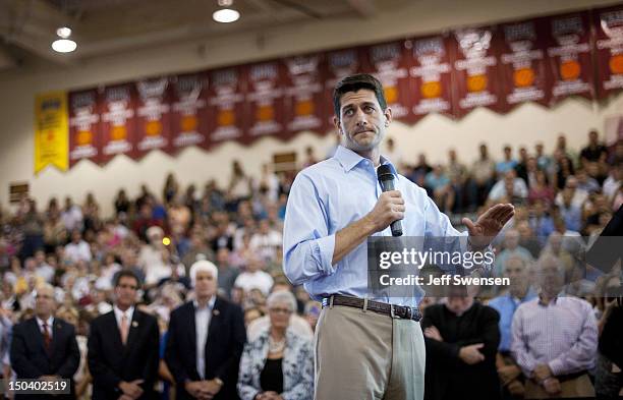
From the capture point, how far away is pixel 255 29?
48.9 ft

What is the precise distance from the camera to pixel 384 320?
7.65ft

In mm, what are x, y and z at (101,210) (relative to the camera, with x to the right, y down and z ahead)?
(-4430, 215, 15867)

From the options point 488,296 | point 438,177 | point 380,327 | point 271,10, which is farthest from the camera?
point 271,10

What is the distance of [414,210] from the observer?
255 centimetres

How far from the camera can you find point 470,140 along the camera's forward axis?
13.1 meters

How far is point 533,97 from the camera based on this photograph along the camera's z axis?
12.6 meters

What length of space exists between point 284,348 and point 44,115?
12.9m

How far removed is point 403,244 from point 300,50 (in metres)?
12.5

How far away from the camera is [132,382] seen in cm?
546

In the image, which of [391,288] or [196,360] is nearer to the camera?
[391,288]

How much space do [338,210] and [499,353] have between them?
3282 millimetres

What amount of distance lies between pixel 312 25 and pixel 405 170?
3.92 meters

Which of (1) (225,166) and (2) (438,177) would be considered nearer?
(2) (438,177)

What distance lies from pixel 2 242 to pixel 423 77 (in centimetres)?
789

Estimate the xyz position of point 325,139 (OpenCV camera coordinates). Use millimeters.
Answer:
(257, -1122, 14062)

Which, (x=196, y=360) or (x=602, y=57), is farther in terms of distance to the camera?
(x=602, y=57)

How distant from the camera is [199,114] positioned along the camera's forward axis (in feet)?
49.8

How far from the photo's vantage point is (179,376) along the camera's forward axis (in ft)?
17.7

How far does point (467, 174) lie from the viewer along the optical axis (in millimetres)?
11898

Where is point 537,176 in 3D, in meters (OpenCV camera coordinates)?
(3.21, -0.33, 10.66)

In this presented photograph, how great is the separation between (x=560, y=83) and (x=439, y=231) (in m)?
10.7

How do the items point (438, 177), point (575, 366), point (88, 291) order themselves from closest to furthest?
point (575, 366) → point (88, 291) → point (438, 177)
